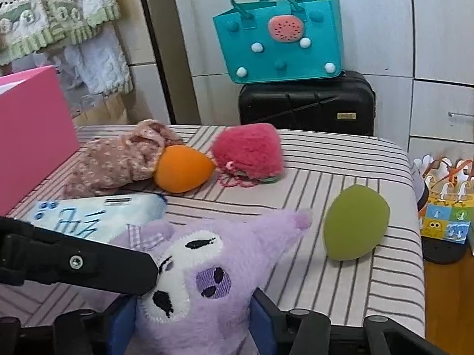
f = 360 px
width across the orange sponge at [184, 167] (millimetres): 42
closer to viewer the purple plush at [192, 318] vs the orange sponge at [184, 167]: purple plush
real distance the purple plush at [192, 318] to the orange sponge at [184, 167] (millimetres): 173
